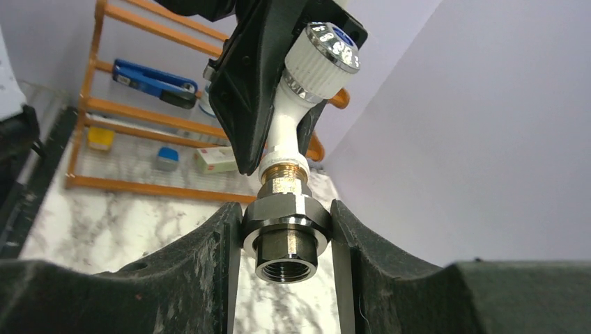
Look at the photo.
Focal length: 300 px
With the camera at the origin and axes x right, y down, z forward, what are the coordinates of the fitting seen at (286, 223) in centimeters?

(-0.4, 2.1, 12.0)

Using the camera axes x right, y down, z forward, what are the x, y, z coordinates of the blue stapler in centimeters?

(-24.3, -15.4, 56.1)

